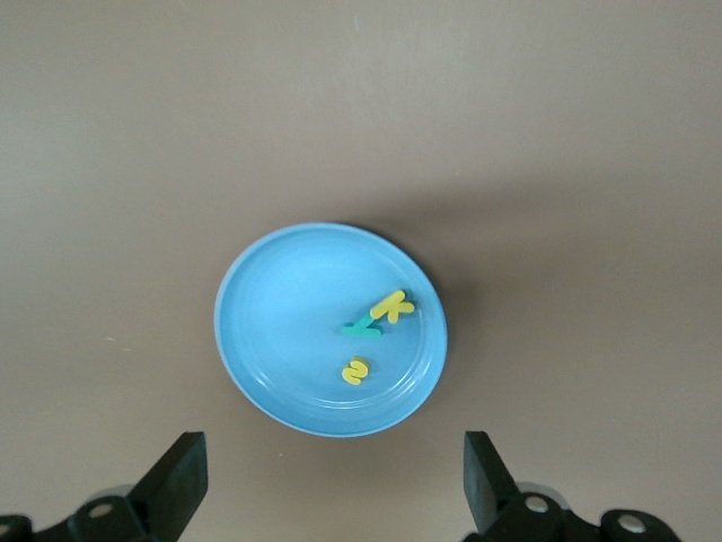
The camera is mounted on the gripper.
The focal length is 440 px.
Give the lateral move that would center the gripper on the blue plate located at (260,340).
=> 0.084 m left.
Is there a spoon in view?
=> No, there is no spoon in view.
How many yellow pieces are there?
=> There are two yellow pieces.
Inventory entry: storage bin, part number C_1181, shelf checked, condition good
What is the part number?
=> The part number is C_1181.
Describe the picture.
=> A round blue plate holding a few small yellow and teal letter-like pieces sits on a plain beige-grey surface, with two dark gripper fingers at the bottom edge.
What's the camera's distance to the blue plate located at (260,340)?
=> 0.393 m.
